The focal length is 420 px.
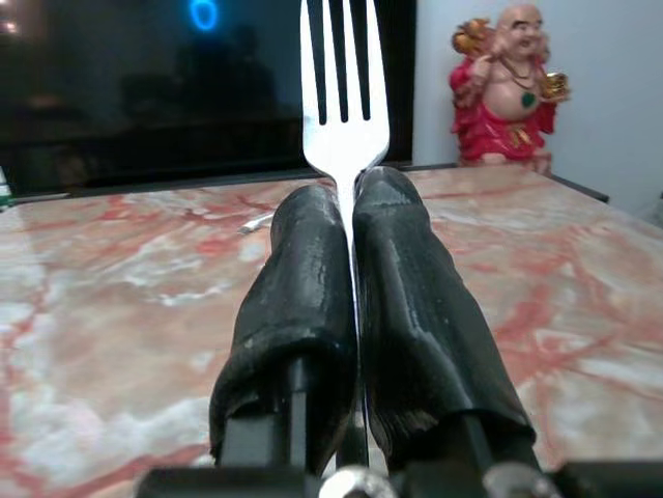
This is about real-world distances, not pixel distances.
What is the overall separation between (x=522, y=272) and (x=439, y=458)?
40.7 cm

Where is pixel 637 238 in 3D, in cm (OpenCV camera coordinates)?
(37.4, -1.0, 49.5)

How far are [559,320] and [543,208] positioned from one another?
0.294 m

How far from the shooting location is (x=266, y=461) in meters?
0.062

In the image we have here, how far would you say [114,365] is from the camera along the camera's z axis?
32.1cm

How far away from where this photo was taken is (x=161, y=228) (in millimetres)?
577

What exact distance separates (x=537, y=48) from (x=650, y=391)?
110.8 cm

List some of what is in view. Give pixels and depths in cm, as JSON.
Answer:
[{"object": "fork", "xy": [347, 146], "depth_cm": 10.4}]

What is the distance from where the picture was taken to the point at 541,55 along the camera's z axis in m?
1.146

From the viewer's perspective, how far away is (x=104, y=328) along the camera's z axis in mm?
368

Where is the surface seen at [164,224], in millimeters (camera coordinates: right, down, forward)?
(-233, -30, 593)

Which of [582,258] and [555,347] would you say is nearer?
[555,347]

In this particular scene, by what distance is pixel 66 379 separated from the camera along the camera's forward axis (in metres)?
0.309

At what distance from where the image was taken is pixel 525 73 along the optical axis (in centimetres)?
112.9

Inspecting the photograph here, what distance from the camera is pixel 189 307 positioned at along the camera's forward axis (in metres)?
0.391

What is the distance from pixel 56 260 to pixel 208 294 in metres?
0.225

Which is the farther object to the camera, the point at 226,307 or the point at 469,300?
the point at 226,307

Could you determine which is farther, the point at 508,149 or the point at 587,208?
the point at 508,149
